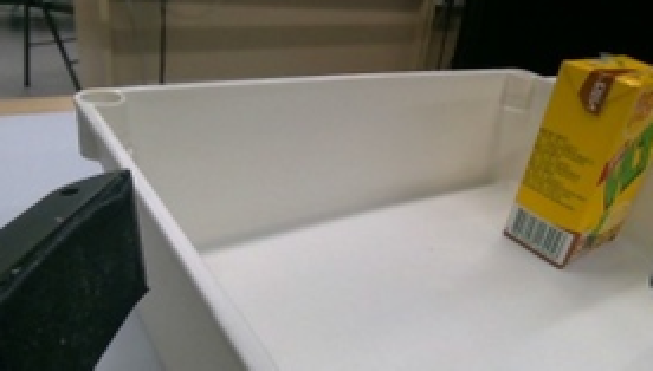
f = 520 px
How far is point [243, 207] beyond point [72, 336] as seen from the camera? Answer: About 20.2 centimetres
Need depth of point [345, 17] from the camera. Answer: About 174.9 centimetres
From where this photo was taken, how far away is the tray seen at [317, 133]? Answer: About 28.3 centimetres
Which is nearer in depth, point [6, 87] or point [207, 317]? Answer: Point [207, 317]
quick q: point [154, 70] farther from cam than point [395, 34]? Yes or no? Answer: No
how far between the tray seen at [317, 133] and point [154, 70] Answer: About 141.6 centimetres
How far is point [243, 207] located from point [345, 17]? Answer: About 158.7 centimetres
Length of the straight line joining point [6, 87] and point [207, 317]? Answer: About 245.2 centimetres
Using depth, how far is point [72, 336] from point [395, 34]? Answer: About 190.8 centimetres
